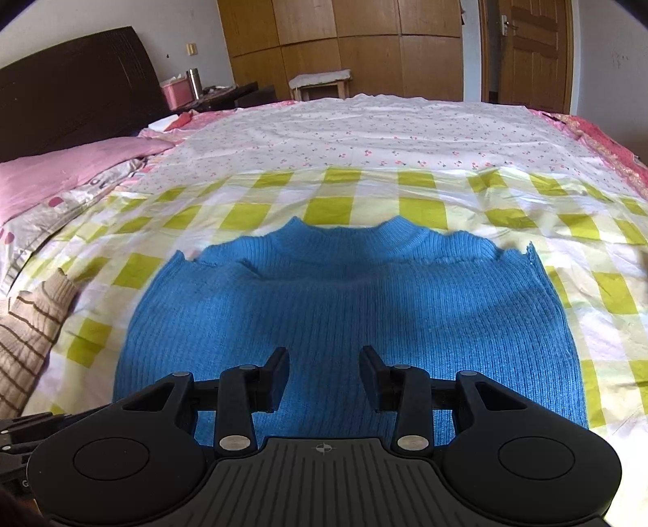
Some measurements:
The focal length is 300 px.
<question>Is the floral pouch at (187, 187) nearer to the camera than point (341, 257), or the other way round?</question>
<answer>I can't tell, because I don't see any floral pouch.</answer>
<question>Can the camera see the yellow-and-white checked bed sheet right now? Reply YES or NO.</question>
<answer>YES</answer>
